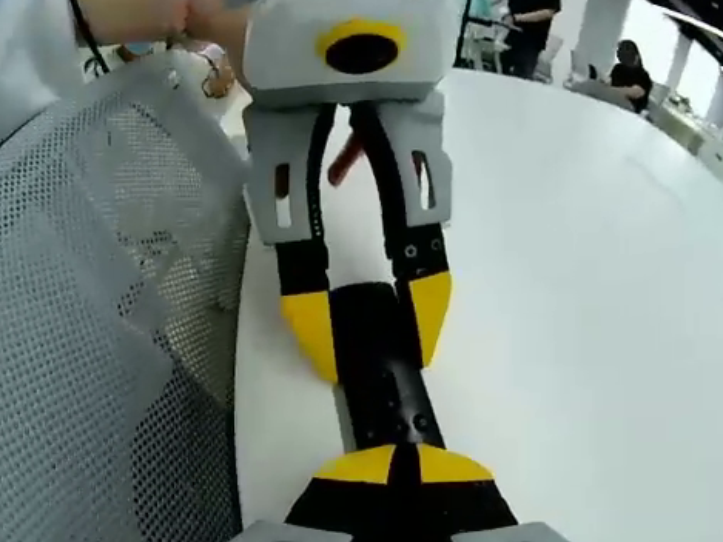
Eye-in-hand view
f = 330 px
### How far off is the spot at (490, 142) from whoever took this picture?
About 357 mm

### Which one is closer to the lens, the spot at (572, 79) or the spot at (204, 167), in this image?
The spot at (204, 167)

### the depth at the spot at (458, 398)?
About 148 mm

